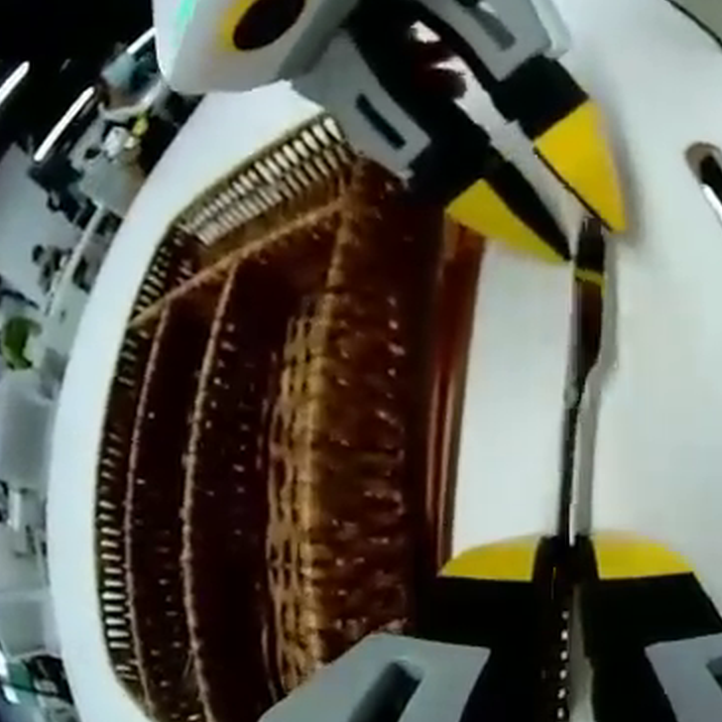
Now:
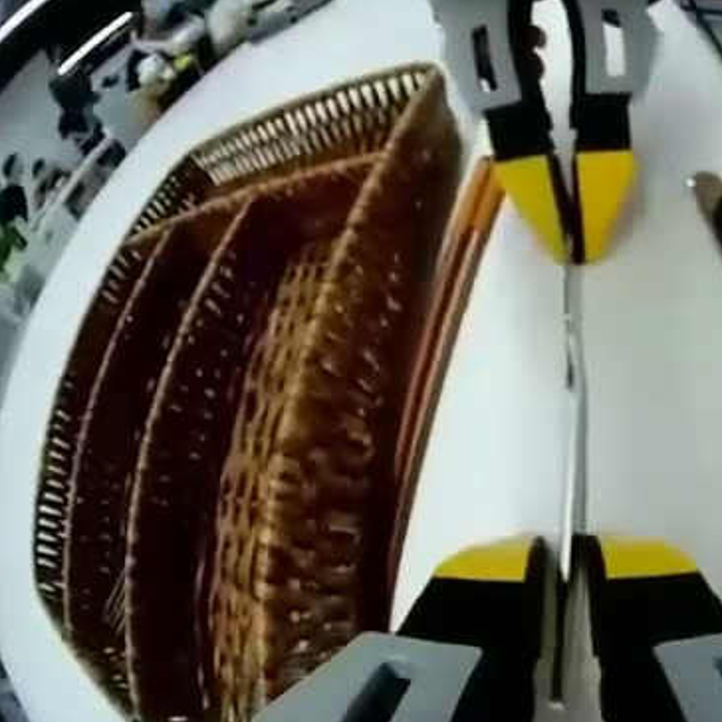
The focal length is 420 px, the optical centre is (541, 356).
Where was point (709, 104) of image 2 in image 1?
[687, 65]
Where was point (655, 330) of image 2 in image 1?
[670, 331]
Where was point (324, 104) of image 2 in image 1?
[291, 146]
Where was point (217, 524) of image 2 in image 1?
[271, 591]
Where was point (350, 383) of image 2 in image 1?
[364, 447]
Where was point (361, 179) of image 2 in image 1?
[336, 230]
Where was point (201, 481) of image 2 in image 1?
[248, 553]
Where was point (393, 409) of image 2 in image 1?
[417, 461]
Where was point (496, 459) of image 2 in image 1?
[526, 495]
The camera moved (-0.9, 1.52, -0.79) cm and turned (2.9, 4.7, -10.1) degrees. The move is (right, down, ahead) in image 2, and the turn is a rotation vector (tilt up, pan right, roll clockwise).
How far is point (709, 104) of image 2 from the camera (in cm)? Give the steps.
Same point in image 1: (687, 65)
Lens distortion: too large to triangulate
Depth ≈ 22.5 cm
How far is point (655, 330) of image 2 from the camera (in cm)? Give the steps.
Same point in image 1: (670, 331)
Lens distortion: small
Corrected for the turn = (670, 331) rotated by (-2.9, -4.7, 10.1) degrees = (634, 372)
Disparity in y = 372 − 330 = 42 px
Pixels from centre = 372 − 356 = 16 px
Depth = (focal length × move down − pixels from centre × move ahead) / disparity = (420 × 1.52 − 16 × (-0.79)) / 42 = (638.4 − (-12.64)) / 42 = 651.04 / 42 = 15.5 cm
